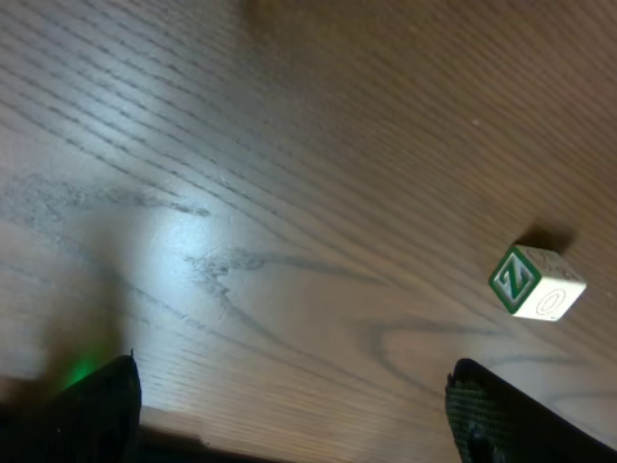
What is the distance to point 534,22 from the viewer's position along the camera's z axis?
0.17 meters

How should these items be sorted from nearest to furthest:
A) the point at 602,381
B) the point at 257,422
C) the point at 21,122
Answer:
the point at 21,122
the point at 257,422
the point at 602,381

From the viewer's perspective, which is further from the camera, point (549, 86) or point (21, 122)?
point (549, 86)

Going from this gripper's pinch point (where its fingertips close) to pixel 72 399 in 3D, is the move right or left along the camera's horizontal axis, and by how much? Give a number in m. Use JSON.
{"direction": "left", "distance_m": 0.036}

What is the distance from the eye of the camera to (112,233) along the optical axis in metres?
0.20

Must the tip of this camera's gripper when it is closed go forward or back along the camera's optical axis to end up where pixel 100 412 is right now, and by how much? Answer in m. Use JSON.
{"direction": "back", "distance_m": 0.019}

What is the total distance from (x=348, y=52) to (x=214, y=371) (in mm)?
208

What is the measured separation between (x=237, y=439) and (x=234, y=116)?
254mm

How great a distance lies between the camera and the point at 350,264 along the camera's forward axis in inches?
9.25

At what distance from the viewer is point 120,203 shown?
0.20 metres

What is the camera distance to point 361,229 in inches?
8.76

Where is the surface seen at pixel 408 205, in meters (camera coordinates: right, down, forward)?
(0.051, -0.014, 0.217)

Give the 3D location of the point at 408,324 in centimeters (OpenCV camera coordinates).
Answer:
(6.4, 6.0, 27.0)

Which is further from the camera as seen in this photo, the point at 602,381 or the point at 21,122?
the point at 602,381

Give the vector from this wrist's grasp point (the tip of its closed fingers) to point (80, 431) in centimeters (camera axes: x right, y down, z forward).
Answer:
(-3.5, 0.0, -2.6)

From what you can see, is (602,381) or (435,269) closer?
(435,269)

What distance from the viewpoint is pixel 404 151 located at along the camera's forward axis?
0.20 metres

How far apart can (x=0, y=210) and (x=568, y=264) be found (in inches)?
12.27

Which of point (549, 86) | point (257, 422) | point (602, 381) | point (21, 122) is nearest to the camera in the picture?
point (21, 122)

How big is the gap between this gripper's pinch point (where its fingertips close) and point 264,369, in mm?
193

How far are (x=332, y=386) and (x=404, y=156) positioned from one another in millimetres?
177

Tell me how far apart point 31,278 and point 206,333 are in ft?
0.33

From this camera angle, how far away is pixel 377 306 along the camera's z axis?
10.10 inches

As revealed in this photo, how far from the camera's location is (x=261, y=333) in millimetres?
258

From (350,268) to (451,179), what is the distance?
7.2 centimetres

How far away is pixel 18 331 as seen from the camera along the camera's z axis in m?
0.23

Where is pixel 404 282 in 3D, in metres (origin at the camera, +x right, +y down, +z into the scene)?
(0.056, 0.030, 0.248)
